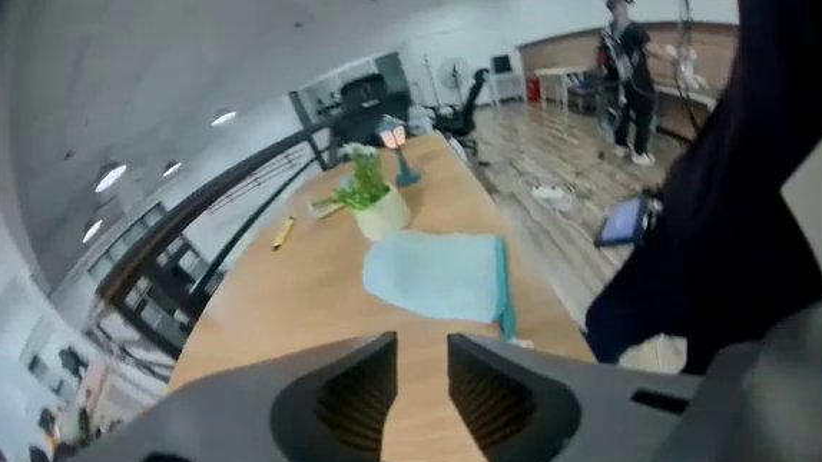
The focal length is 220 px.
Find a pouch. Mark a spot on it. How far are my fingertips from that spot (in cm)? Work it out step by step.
Where the fingertips would meet: pixel (442, 327), depth ≈ 11.0 cm
Pouch: pixel (438, 276), depth ≈ 25.8 cm
Ahead = object depth - fingertip depth = 25.8 - 11.0 = 14.8 cm
Right of the fingertips ≈ 0.6 cm
Down from the fingertips ≈ 0.6 cm
Distance = √(ahead² + right² + down²) = √(14.8² + 0.6² + 0.6²) = 14.8 cm
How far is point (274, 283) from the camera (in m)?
0.430
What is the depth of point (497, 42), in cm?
408.9
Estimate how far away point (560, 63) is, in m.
3.216
